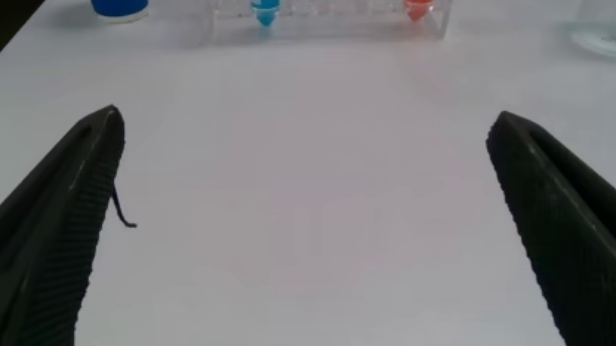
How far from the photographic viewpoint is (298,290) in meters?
0.264

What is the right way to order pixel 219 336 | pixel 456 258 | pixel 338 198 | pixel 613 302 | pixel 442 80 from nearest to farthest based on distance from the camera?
pixel 613 302 → pixel 219 336 → pixel 456 258 → pixel 338 198 → pixel 442 80

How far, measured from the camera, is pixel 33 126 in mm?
354

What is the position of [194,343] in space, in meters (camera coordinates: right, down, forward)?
(-0.057, 0.085, 0.240)

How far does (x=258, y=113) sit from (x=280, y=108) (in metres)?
0.019

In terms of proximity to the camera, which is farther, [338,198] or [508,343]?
[338,198]

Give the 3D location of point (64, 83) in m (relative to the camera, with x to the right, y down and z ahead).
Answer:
(-0.215, -0.079, 0.398)

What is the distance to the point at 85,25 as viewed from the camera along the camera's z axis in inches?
18.86

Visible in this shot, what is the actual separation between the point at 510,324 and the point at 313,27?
315 mm

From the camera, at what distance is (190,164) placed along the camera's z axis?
329 millimetres

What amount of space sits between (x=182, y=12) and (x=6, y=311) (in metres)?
0.487

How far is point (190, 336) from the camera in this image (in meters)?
0.242

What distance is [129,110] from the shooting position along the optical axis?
0.373 metres

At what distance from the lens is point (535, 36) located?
1.560 feet

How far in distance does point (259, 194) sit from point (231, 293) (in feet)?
0.241

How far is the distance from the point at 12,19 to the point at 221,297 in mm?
2484

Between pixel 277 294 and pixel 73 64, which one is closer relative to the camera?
pixel 277 294

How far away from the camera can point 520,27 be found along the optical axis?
0.488m

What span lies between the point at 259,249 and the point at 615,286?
21.8 cm

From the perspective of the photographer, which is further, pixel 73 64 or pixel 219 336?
pixel 73 64

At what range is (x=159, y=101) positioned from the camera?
383 millimetres

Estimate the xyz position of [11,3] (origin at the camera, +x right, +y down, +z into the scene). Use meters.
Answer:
(-1.542, -0.878, 2.285)

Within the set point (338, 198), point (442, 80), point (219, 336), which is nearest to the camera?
point (219, 336)
